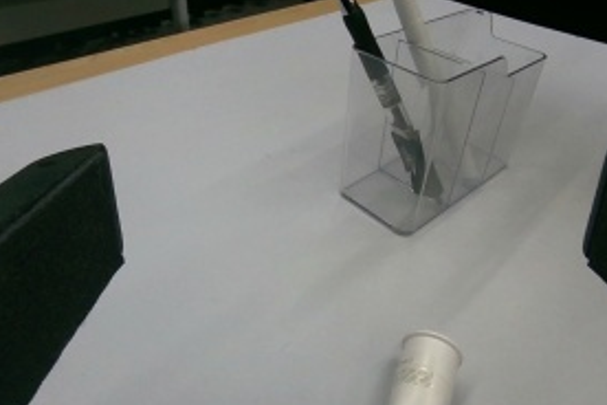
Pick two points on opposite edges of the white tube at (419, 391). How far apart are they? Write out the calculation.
Real span: about 2.3 cm
Edges: (392, 385), (449, 399)
Span in the image = sqrt((449 - 392)^2 + (399 - 385)^2) = 59 px
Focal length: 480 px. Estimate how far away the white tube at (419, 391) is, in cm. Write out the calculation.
Distance = focal length * real span / span in the image = 480 * 2.3 / 59 = 18.7 cm
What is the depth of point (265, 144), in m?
0.369
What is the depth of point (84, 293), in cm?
7.2
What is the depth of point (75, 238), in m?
0.069
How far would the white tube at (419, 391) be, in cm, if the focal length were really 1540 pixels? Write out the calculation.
Distance = focal length * real span / span in the image = 1540 * 2.3 / 59 = 60.0 cm
